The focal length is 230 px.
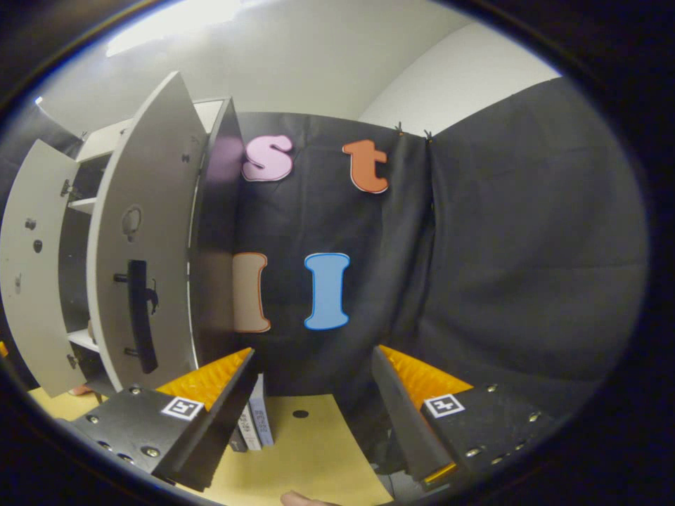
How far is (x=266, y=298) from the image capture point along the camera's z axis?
75.2 centimetres

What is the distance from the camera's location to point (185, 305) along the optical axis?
0.341 m

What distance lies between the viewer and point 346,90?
161.7 cm

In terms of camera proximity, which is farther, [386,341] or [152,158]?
[386,341]

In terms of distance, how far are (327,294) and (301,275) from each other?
12.4 cm

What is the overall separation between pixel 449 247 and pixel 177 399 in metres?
0.912

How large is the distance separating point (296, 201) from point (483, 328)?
82.4 cm

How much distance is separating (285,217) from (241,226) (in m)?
0.164

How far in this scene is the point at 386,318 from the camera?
0.843 m

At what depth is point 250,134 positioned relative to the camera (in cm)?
77.1

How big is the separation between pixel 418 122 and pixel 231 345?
1.610m

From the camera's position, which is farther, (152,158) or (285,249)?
(285,249)

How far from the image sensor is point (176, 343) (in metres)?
0.285

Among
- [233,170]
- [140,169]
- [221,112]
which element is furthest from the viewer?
[233,170]

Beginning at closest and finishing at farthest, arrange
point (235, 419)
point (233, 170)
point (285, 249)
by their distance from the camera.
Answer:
point (235, 419) → point (233, 170) → point (285, 249)

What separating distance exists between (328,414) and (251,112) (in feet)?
4.824

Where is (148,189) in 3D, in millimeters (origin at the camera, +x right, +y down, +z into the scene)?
(-259, -105, 220)

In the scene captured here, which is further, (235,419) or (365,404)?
(365,404)

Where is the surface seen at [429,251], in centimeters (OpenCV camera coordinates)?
(39.3, -0.7, 90.0)

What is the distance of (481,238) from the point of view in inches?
26.36

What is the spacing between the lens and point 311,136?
0.840m

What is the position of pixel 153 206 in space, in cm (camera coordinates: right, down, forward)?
(-26.2, -7.9, 24.0)

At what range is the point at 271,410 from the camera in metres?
0.620
